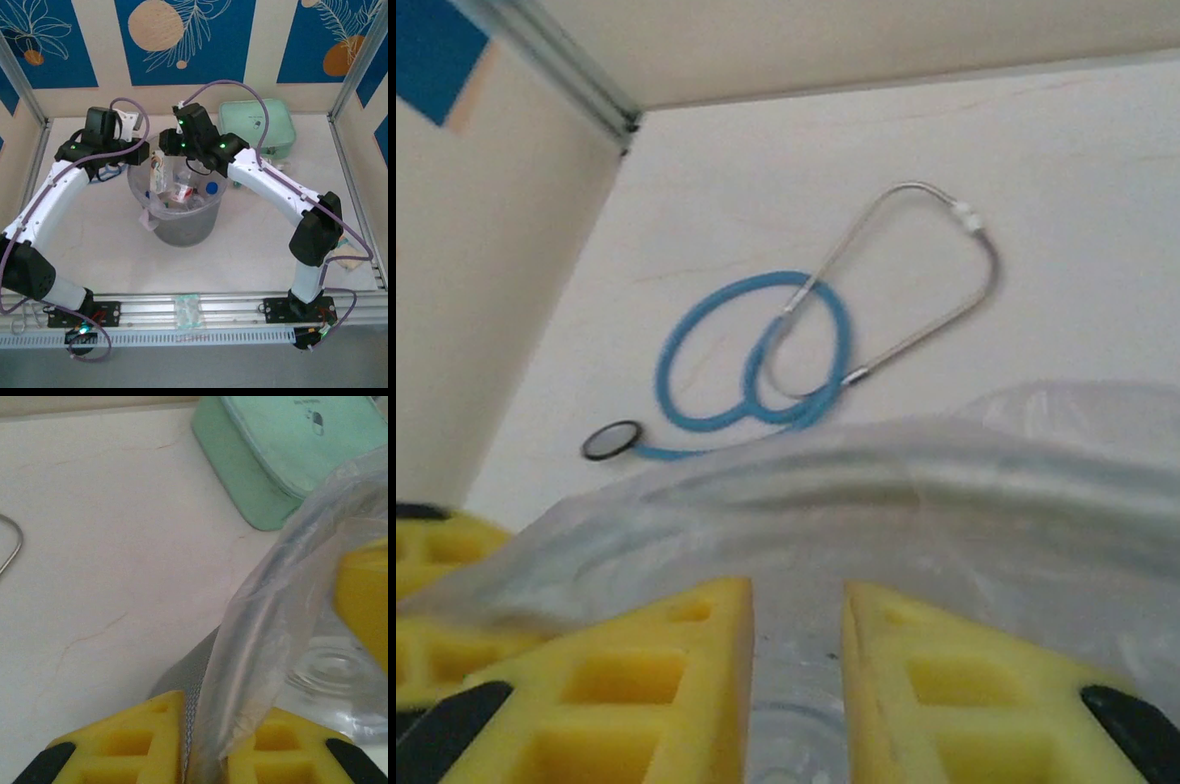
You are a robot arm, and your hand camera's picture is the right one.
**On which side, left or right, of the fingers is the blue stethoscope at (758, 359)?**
Left.

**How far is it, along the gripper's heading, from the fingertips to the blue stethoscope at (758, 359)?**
Approximately 350 mm.

